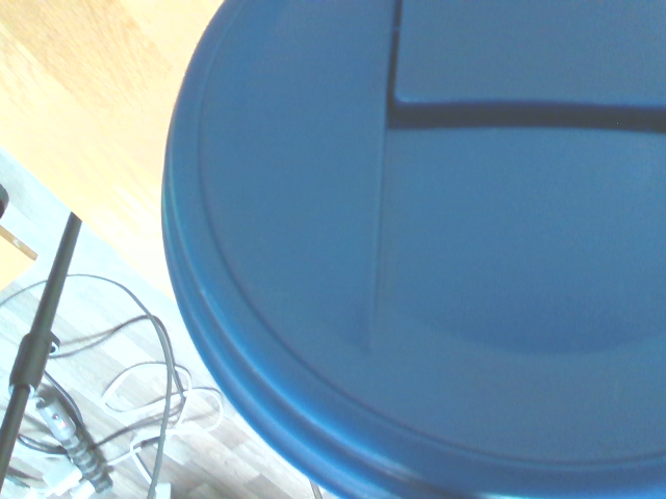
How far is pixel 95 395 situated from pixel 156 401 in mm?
169

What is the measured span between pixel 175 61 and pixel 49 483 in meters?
1.932

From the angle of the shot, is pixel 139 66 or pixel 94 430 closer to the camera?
pixel 139 66

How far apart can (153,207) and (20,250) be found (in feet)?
0.798

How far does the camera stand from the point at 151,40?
349 mm

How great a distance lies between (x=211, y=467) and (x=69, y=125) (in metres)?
1.834

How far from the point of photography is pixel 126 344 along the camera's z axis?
171.3cm

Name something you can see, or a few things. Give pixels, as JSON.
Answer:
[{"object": "blue lid", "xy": [437, 229]}]

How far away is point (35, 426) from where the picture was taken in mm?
1870

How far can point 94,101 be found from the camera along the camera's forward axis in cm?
36.0

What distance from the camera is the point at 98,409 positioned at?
183.7 cm

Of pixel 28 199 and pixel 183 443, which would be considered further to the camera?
pixel 183 443

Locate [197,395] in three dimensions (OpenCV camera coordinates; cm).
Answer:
(-39.6, 43.9, 182.9)

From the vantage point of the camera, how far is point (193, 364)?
1.771 metres

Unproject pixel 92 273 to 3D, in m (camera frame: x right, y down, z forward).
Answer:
(-0.597, 0.075, 1.565)

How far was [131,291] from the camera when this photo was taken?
1612 mm

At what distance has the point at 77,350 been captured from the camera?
1692mm

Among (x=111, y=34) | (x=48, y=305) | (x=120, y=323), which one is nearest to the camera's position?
(x=111, y=34)
